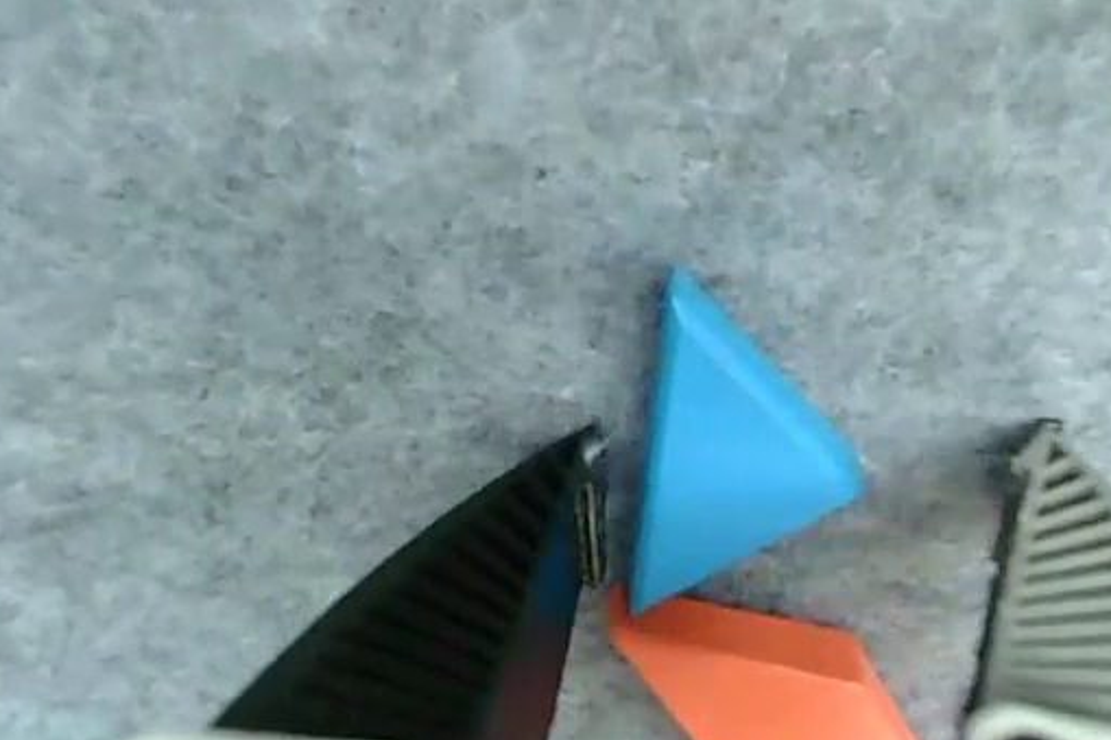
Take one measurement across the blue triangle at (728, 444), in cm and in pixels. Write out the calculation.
Real size ≈ 2.6 cm
Edges: (644, 437), (857, 456)
Apparent size = √((857 − 644)² + (456 − 437)²) = 214 px
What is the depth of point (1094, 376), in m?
0.112
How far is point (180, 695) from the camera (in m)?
0.147
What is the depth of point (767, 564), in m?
0.130
